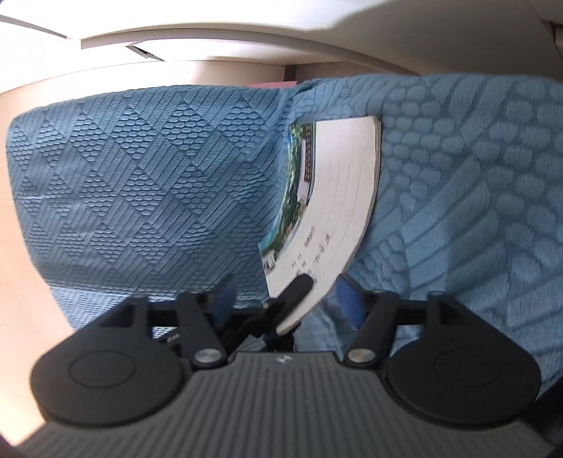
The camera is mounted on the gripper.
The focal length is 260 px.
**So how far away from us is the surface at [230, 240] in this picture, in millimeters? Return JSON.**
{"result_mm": 431}

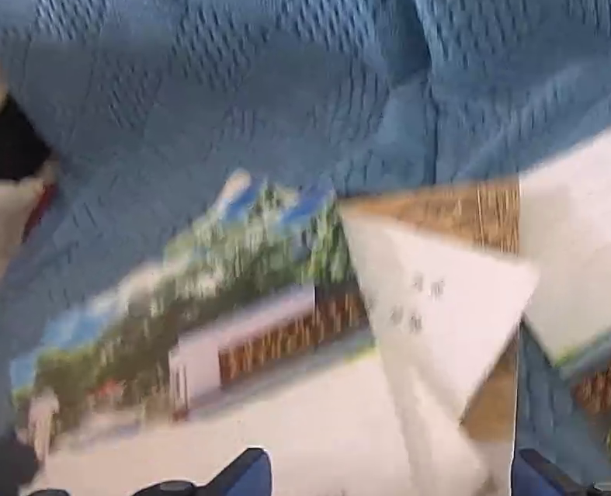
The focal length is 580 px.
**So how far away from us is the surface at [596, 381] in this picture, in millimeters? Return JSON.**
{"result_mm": 196}

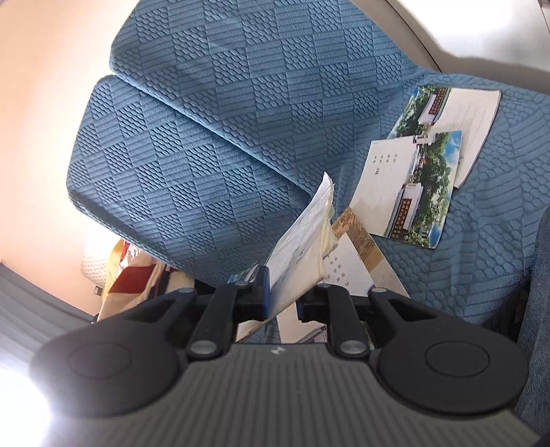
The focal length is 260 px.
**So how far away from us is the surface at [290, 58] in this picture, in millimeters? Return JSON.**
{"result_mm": 370}

